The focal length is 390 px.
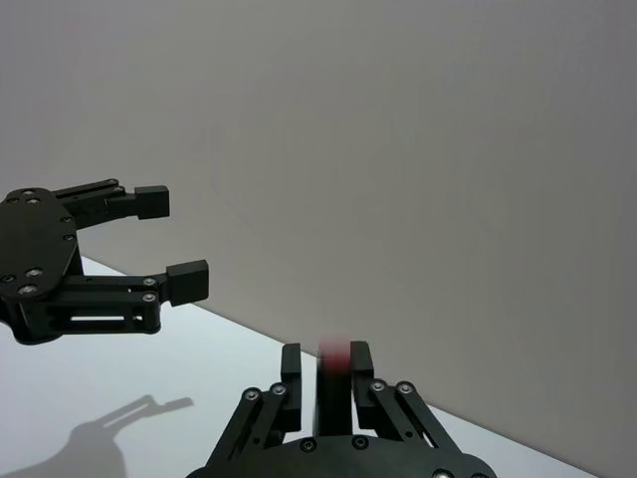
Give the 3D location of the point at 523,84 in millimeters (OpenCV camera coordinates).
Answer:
(144, -108, 270)

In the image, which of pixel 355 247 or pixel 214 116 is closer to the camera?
pixel 355 247

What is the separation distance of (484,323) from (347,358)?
217 mm

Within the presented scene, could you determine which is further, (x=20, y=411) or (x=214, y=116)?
(x=214, y=116)

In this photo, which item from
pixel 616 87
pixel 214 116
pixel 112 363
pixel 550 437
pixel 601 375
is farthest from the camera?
pixel 214 116

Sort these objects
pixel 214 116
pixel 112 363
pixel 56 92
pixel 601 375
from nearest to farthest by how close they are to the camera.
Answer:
1. pixel 601 375
2. pixel 112 363
3. pixel 214 116
4. pixel 56 92

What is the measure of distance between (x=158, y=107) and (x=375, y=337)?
34.0 cm

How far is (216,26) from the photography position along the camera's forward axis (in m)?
0.372

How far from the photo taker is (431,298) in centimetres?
34.3

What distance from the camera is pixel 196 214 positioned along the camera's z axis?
17.67 inches

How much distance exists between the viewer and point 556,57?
0.846ft

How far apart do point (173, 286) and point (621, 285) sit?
0.297 meters

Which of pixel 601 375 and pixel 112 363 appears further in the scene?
pixel 112 363

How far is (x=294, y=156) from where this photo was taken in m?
0.370

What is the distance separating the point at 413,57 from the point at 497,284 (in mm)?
190

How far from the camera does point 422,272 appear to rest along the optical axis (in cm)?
34.1

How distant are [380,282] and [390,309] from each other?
0.089ft

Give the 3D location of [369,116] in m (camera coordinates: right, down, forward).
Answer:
(0.045, -0.103, 0.327)

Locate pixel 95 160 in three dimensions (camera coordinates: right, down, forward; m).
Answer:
(-0.291, -0.104, 0.513)

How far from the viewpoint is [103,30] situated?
1.460 feet

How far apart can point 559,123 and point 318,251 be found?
0.732ft

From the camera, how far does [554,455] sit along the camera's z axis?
12.87 inches

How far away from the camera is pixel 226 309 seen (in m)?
0.463
